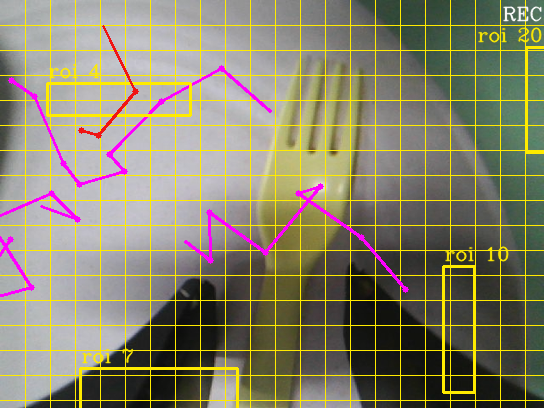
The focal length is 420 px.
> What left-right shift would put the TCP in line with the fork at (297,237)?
right: 0.5 cm
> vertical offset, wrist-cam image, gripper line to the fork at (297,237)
up: 1.8 cm
